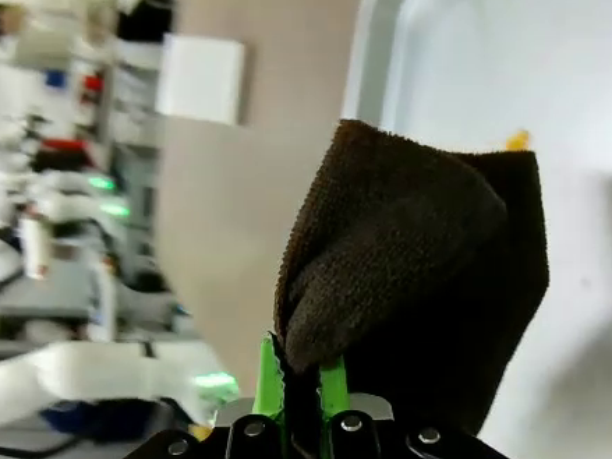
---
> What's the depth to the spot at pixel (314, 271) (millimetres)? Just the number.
134
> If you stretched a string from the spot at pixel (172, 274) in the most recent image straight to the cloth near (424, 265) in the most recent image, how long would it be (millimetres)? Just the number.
878
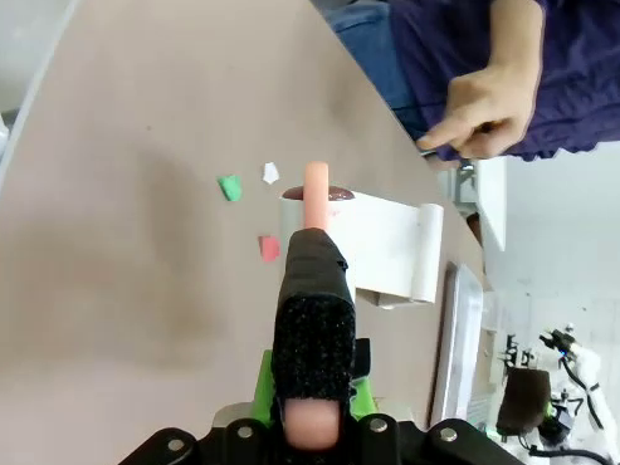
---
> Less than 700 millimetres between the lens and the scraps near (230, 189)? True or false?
true
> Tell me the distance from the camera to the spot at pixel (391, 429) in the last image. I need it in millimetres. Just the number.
99
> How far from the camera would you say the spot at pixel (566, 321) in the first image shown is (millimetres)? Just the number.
236
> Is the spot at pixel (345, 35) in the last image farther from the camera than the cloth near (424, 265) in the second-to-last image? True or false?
true
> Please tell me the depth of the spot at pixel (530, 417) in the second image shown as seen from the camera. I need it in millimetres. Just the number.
866
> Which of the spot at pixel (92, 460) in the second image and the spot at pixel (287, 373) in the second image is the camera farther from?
spot at pixel (92, 460) in the second image
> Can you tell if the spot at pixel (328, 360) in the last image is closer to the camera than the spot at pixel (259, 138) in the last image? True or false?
true
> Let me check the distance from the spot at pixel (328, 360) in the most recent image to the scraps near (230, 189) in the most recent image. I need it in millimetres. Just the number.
242
